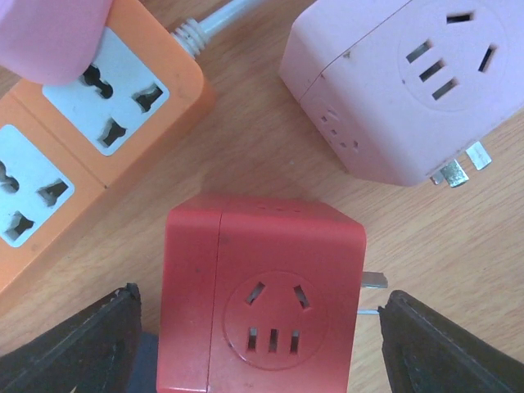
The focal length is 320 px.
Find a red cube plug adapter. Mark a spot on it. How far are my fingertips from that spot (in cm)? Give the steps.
Where the fingertips would meet: at (261, 308), depth ~ 9.5 cm
Red cube plug adapter: at (270, 262), depth ~ 9.2 cm
Forward = object depth - fingertip depth = 9.2 - 9.5 = -0.3 cm
Right of the fingertips ~ 0.2 cm
Down from the fingertips ~ -1.4 cm
Total distance = sqrt(forward**2 + right**2 + down**2) = sqrt((-0.3)**2 + 0.2**2 + (-1.4)**2) = 1.4 cm
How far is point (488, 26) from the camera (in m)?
0.086
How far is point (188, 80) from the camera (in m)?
0.116
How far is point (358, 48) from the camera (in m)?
0.088
